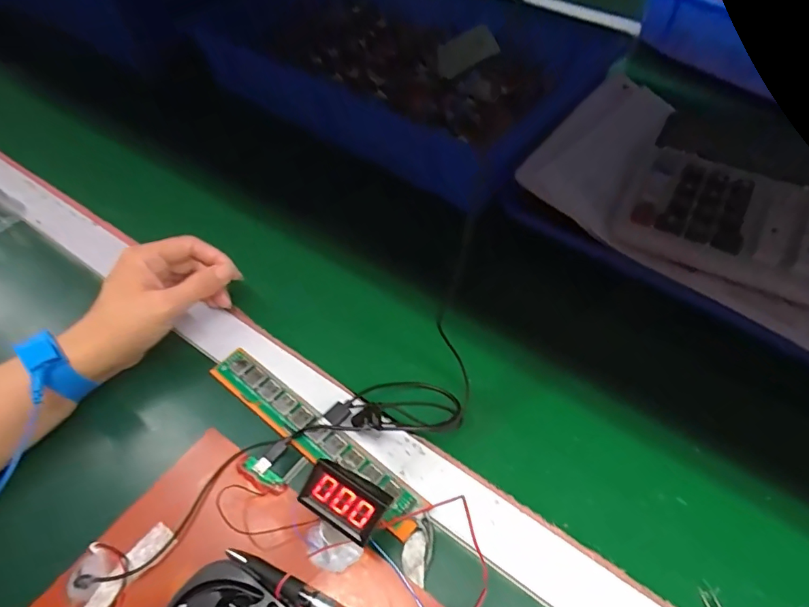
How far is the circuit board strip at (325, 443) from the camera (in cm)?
33.0
